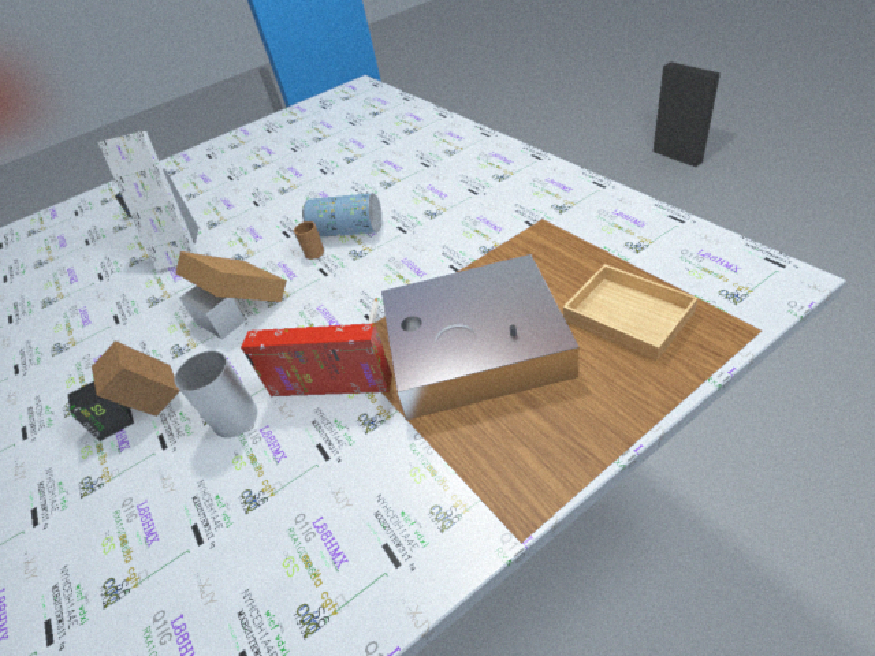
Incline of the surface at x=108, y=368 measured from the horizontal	25 deg
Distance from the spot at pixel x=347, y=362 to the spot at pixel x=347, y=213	34.1 cm
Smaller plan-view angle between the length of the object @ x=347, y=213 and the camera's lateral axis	6 deg
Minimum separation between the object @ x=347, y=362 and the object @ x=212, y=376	1.9 cm
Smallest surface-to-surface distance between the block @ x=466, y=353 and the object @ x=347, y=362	0.9 cm
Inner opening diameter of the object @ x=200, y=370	5.8 cm
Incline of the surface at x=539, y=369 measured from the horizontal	90 deg
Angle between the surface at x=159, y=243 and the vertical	21 deg
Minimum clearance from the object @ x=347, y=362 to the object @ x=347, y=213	29.8 cm
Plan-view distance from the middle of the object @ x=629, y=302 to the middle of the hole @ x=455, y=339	22.5 cm
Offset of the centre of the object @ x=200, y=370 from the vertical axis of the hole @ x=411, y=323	24.7 cm
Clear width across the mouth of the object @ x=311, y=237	3.2 cm
